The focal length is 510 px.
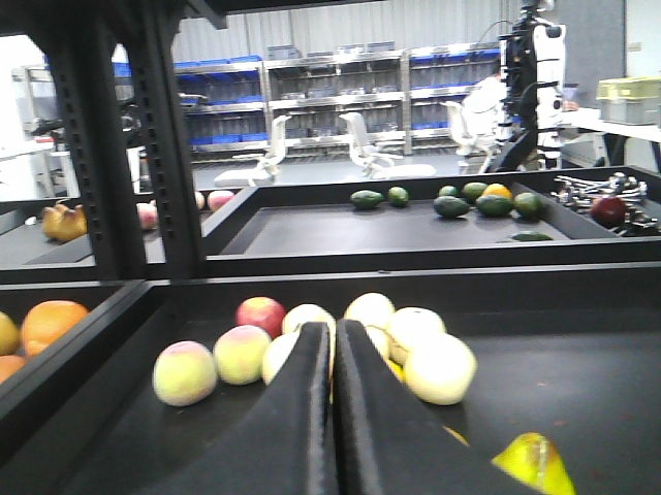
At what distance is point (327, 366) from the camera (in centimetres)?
9.5

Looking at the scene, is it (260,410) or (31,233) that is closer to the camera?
(260,410)

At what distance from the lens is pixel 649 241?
88.0cm

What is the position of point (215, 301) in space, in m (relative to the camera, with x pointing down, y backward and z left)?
(0.119, -0.863, 0.194)

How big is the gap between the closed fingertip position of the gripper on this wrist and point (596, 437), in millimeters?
520

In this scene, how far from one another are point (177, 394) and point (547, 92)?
209.9 centimetres

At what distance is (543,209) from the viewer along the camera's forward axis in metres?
1.30

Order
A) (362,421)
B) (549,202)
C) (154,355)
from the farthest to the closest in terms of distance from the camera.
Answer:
1. (549,202)
2. (154,355)
3. (362,421)

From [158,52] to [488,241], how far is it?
77.8cm

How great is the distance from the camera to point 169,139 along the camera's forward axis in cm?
84.0

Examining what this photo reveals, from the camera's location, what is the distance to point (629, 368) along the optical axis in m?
0.64

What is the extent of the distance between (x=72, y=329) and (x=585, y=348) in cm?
70.7

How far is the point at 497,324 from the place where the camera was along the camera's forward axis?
782mm

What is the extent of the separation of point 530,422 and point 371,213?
961mm

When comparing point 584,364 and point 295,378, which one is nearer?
point 295,378

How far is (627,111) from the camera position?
255.3 centimetres

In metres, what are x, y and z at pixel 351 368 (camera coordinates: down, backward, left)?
(0.025, -0.093, -0.004)

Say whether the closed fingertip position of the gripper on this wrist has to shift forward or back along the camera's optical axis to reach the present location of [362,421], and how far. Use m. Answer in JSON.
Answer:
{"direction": "back", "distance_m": 0.044}

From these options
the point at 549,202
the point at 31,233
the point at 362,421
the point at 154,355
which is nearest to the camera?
the point at 362,421

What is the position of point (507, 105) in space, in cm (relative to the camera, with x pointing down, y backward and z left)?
(-61.2, -248.4, -85.8)

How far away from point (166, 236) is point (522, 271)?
1.920 ft

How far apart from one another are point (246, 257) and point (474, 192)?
30.68 inches

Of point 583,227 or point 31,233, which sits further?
point 31,233

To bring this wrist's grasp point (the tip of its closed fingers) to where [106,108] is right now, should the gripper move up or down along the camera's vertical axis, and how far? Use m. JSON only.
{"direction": "up", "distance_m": 0.239}

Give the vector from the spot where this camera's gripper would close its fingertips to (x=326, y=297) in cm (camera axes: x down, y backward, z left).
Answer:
(7.9, -71.8, 0.6)

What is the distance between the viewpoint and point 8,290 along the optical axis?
0.91 m

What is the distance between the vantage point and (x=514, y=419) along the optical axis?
563 mm
